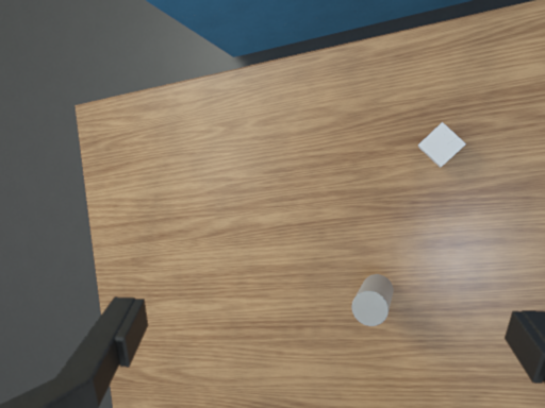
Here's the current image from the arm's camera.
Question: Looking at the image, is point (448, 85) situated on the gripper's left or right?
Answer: right

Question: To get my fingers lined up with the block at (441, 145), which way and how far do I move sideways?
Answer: right: 13.7 centimeters

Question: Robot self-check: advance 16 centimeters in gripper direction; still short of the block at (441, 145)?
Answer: yes

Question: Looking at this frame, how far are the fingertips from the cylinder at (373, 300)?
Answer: about 31.0 centimeters

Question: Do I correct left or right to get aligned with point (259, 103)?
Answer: left

